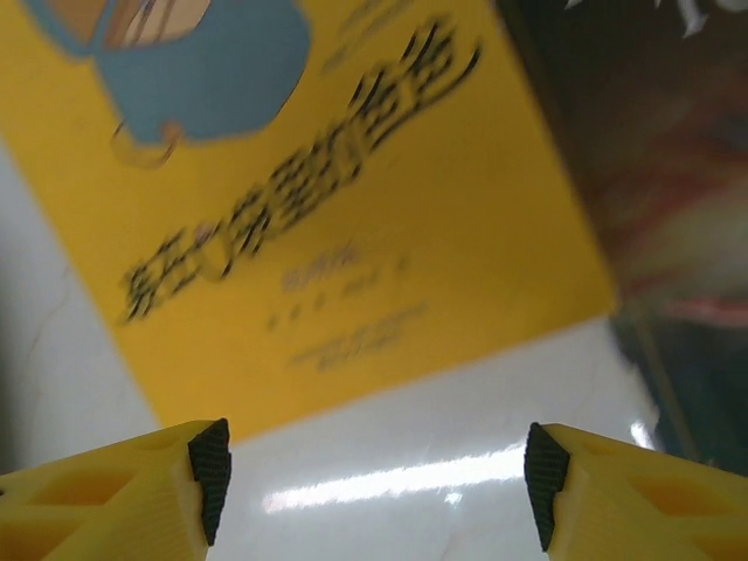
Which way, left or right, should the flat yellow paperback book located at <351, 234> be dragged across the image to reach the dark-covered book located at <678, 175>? right
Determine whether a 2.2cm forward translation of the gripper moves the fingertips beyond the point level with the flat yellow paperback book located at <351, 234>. no
